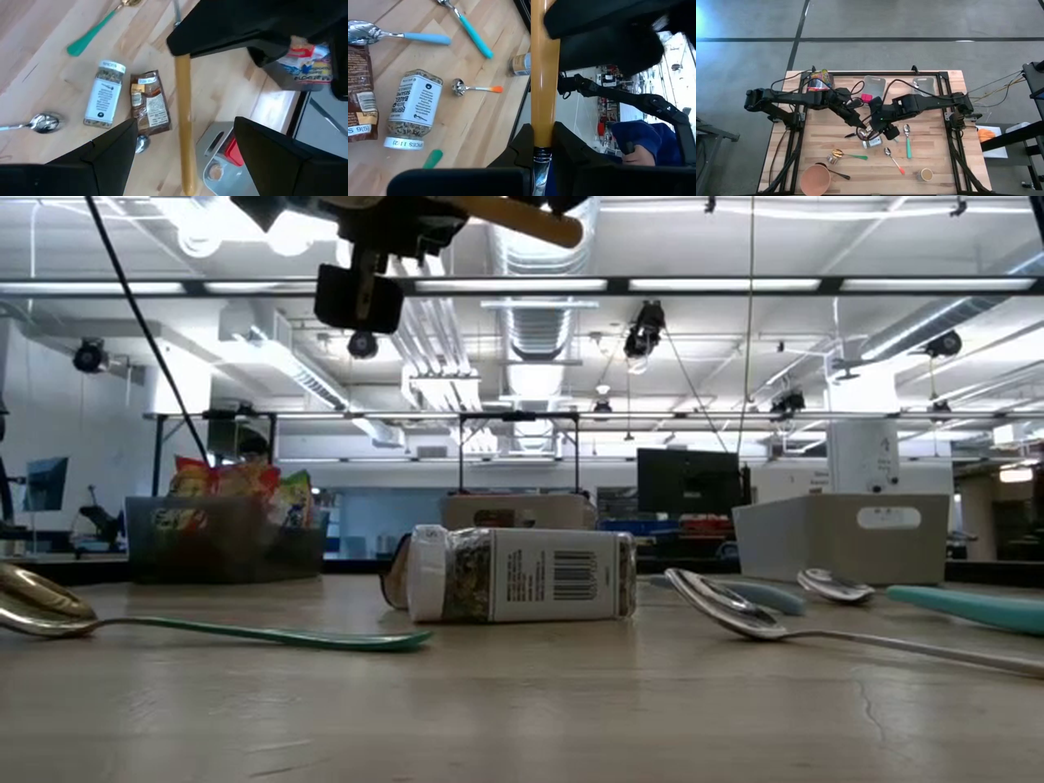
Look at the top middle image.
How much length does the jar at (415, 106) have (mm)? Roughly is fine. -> roughly 105 mm
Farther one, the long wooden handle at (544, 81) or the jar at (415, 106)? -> the jar
